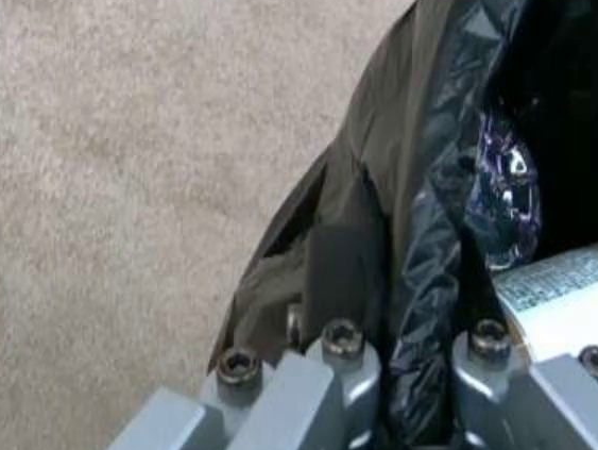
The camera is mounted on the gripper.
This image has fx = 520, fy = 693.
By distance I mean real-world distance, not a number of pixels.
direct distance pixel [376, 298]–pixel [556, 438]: 0.04m.
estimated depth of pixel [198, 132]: 0.55m.
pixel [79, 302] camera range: 0.45m.
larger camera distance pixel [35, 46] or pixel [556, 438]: Pixel [35, 46].
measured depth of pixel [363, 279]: 0.11m.
